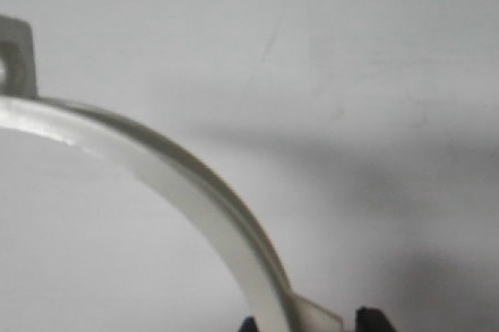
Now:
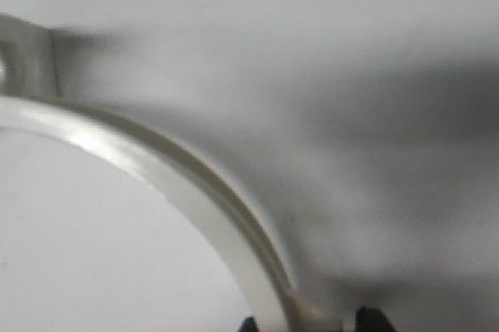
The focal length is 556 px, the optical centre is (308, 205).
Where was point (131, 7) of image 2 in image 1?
out of view
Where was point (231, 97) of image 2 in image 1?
out of view
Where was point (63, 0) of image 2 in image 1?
out of view
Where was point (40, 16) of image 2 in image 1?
out of view
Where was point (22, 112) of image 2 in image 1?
moved
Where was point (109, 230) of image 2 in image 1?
out of view
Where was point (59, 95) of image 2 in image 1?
out of view
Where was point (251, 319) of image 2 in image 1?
on the gripper
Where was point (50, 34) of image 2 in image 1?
out of view
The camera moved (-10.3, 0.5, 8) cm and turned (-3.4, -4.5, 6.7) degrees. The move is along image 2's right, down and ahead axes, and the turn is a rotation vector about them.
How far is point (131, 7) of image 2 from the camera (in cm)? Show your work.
Match in image 1: out of view, so can't triangulate
Estimated depth: about 13.2 cm
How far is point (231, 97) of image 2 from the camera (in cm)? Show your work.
Match in image 1: out of view, so can't triangulate
Estimated depth: about 13.3 cm
